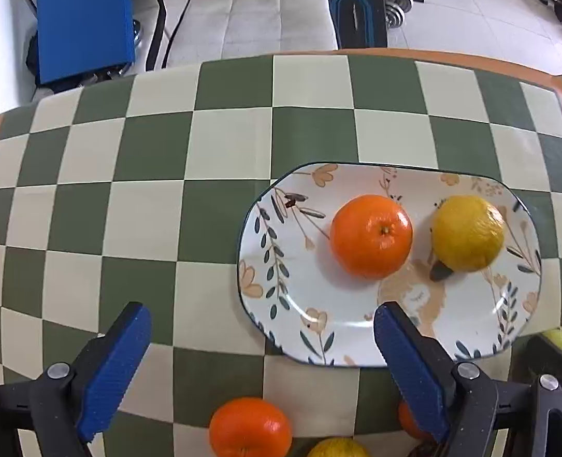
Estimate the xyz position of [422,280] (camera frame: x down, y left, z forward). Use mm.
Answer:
(44, -117, 243)

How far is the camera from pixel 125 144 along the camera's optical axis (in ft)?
0.940

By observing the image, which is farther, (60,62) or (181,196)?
(60,62)

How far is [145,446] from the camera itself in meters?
0.226

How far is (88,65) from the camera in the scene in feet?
2.007

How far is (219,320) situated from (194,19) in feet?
2.556

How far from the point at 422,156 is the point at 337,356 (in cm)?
19.2

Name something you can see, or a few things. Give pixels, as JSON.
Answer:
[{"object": "reddish fruit", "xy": [409, 422]}]

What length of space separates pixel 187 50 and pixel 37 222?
57.2 centimetres

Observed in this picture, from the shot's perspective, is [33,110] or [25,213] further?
[33,110]

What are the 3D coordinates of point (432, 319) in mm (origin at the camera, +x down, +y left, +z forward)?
(76, -126, 235)

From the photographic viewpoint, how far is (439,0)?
1.198 m

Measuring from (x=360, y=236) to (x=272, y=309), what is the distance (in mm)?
85

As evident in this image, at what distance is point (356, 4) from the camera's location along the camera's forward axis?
1.017 m

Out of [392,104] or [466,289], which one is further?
[392,104]

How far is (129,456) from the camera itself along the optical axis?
22.3 centimetres

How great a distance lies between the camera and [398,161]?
0.891 feet

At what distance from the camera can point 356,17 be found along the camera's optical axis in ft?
3.346
